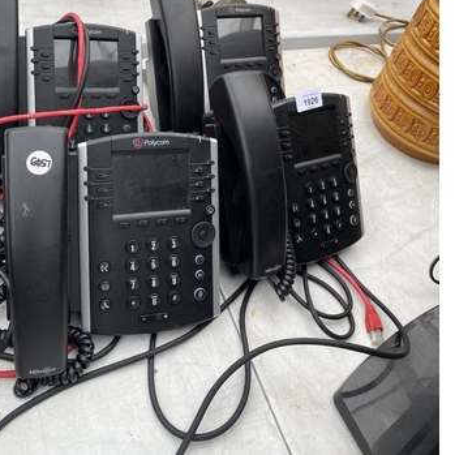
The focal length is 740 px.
Q1. Is the black plastic object at (38, 247) nearer the camera than the point at (307, 286) is? Yes or no?
A1. Yes.

Q2. How far back from the lens is the point at (102, 33)?
A2. 0.817 metres.

Q3. Please report the distance between the lens and the point at (11, 184).
A3. 0.589 metres.

Q4. Can you estimate how far the point at (11, 184) is from the black plastic object at (38, 247)?
A4. 0.054 metres.

Q5. At what distance from the camera does the point at (54, 117) appear?
A5. 0.769 metres.

Q6. Between the point at (54, 117) and the point at (307, 286), what's the distance?
A6. 0.317 metres.

